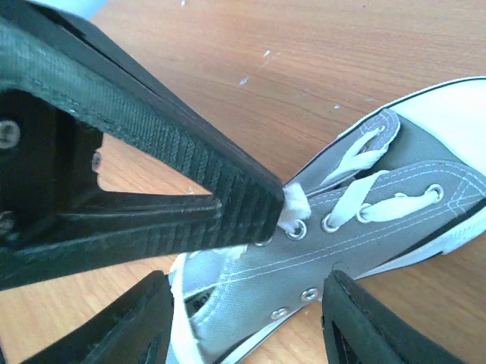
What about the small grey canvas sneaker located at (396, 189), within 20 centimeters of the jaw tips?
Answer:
Yep.
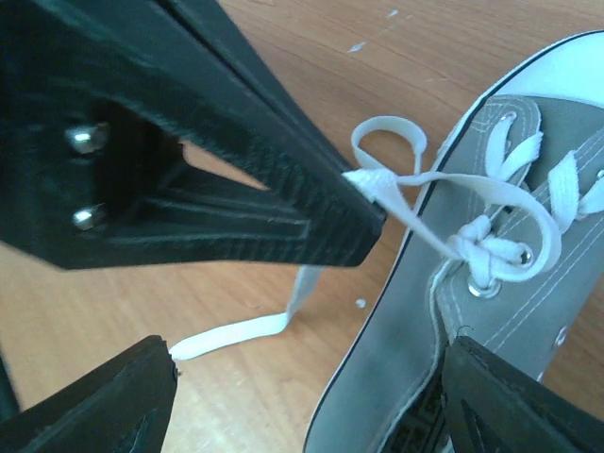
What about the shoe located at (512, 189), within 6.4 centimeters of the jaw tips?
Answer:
Nope.
